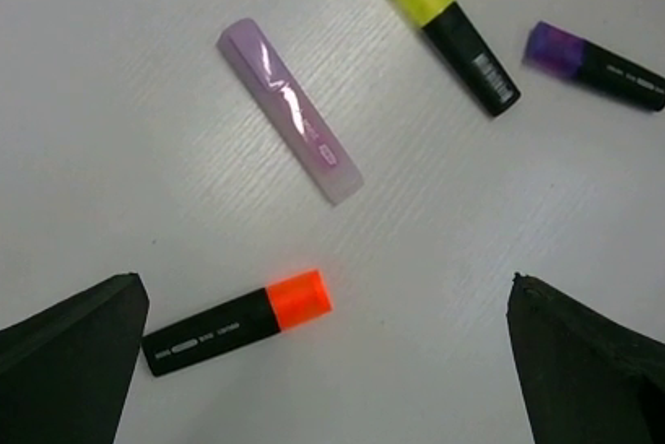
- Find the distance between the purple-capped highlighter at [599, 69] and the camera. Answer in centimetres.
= 40.9
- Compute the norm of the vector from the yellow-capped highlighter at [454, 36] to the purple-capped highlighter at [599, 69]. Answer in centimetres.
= 10.1
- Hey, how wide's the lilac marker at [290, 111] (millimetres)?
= 25
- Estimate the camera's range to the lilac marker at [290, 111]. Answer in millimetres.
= 367
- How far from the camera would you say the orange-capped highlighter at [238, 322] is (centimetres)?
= 35.0
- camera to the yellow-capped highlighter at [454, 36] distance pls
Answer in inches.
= 15.2
